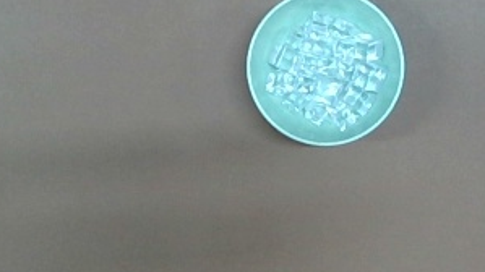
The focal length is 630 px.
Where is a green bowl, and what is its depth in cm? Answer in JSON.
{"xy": [339, 4], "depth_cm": 55.2}
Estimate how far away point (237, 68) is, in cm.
59.2
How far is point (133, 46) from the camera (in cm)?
59.2
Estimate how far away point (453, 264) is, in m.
0.608
